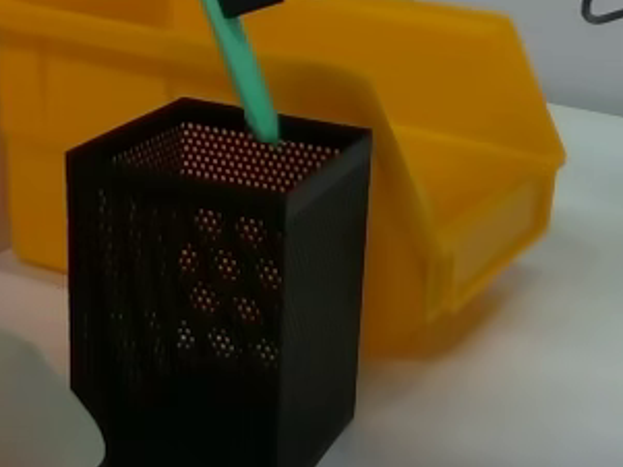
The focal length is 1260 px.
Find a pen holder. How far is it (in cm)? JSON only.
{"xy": [216, 253], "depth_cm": 36.9}
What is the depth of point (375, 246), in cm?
47.1
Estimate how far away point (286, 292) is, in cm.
36.9
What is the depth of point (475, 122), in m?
0.581
